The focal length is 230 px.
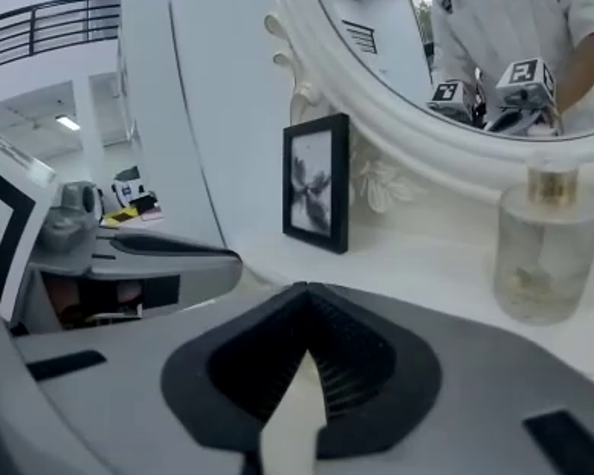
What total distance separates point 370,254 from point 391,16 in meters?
0.287

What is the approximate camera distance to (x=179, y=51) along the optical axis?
2.663ft

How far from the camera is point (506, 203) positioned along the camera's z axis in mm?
117

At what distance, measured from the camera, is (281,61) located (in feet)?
0.933

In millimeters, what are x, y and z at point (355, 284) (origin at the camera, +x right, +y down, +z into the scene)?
(55, 46, 222)

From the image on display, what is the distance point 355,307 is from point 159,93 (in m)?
1.283

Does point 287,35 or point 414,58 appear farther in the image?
point 287,35

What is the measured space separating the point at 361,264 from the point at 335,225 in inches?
2.19

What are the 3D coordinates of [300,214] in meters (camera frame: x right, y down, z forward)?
(0.004, -0.032, 0.323)

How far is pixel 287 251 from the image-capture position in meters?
0.318

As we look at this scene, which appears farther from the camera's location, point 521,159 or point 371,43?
point 371,43

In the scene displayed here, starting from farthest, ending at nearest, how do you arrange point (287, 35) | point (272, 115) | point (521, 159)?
point (272, 115), point (287, 35), point (521, 159)

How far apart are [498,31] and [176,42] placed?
1.330 m

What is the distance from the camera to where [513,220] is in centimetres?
10.5

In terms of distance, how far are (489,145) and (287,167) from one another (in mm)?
254

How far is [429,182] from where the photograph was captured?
21.3 centimetres

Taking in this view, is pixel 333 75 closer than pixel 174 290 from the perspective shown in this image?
No

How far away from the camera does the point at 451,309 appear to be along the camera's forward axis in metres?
0.159

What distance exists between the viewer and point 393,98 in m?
0.203

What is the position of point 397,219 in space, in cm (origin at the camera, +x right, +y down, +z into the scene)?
(12.4, -1.9, 27.1)

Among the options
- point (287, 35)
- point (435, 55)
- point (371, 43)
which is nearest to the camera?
point (435, 55)

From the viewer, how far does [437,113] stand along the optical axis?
19.2 centimetres

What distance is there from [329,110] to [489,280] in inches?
10.21
